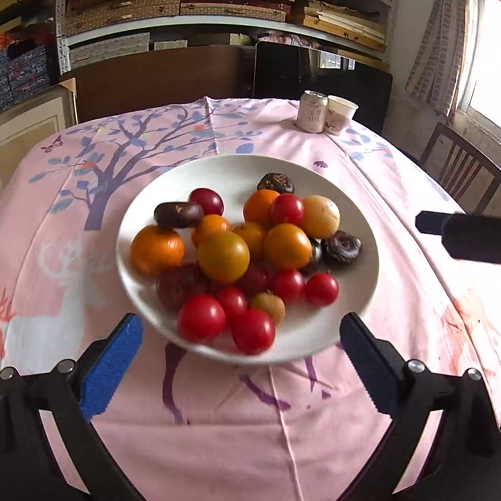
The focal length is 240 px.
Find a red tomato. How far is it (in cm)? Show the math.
Position in the image: (201, 316)
Edge pixels: (177, 320), (225, 316)
Size in pixels = √((225 − 177)² + (320 − 316)²) = 48 px
Real size ≈ 3.1 cm
Distance = focal length × real size ÷ size in pixels = 240 × 3.1 ÷ 48 = 15.5 cm
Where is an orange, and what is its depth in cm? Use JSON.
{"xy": [157, 251], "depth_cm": 18.6}
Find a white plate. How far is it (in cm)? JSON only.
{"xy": [306, 331], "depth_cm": 18.4}
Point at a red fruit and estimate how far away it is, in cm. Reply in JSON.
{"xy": [321, 288], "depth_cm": 18.9}
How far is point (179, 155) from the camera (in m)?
0.37
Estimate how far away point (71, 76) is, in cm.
69.5
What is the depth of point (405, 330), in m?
0.20
